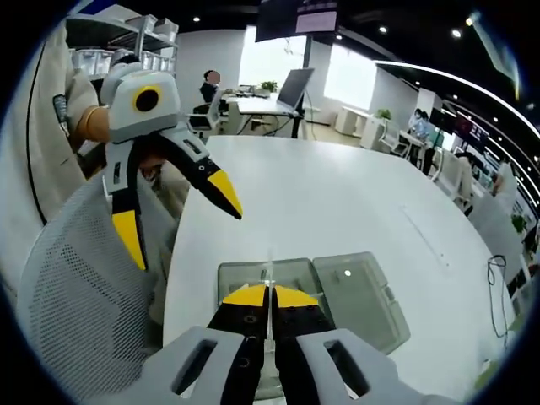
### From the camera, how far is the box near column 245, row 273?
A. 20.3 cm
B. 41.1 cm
A

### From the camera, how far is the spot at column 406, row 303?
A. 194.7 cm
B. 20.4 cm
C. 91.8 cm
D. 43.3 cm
B

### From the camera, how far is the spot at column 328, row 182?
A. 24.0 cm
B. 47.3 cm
B

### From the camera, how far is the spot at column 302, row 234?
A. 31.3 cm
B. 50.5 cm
A

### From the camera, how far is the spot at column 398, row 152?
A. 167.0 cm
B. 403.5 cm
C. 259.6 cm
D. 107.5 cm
C

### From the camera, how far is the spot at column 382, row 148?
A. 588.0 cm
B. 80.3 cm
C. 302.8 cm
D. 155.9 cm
C

